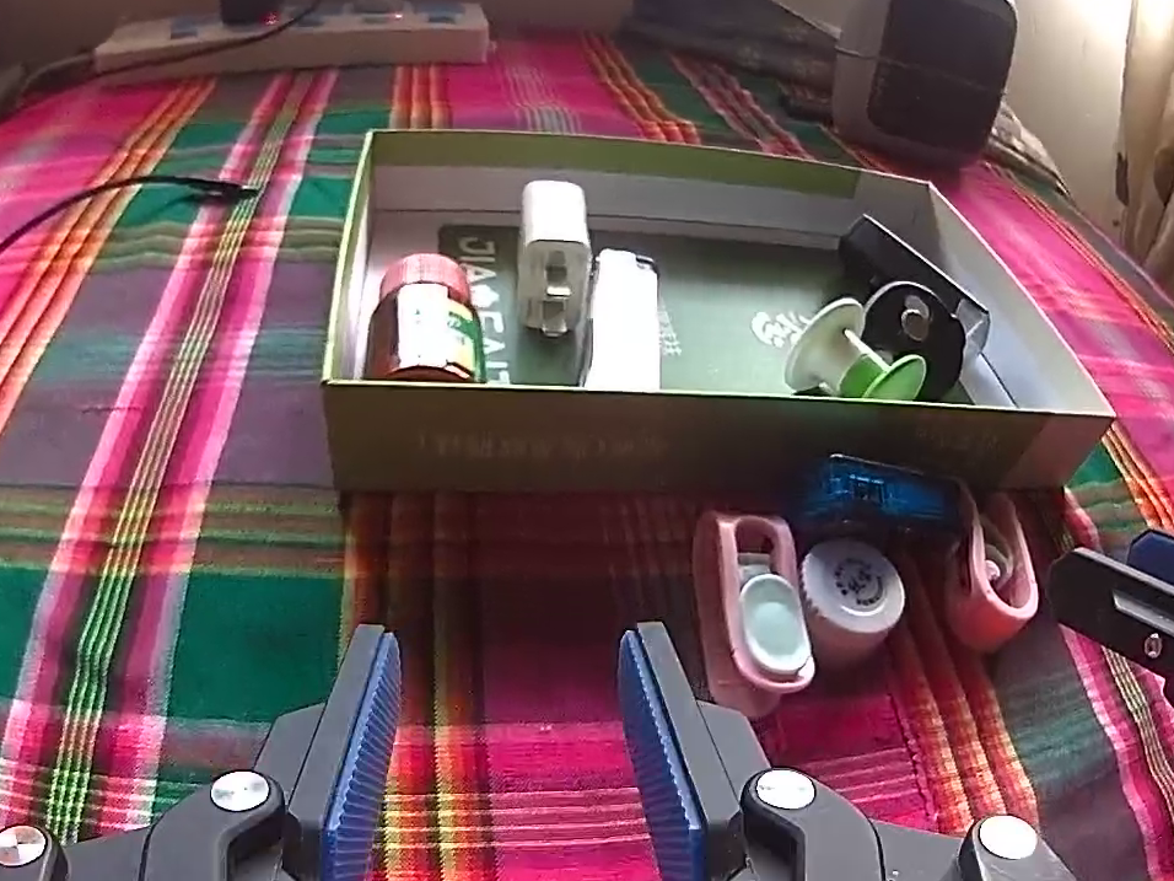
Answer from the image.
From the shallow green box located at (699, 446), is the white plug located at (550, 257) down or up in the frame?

up

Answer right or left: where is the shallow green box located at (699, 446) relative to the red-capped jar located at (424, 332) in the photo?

right

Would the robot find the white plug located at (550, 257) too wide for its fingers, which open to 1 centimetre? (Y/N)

Y

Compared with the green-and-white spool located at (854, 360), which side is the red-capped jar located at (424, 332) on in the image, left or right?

left

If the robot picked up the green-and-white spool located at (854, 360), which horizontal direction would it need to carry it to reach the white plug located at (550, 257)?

left

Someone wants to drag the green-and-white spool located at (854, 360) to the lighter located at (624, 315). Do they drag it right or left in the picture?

left

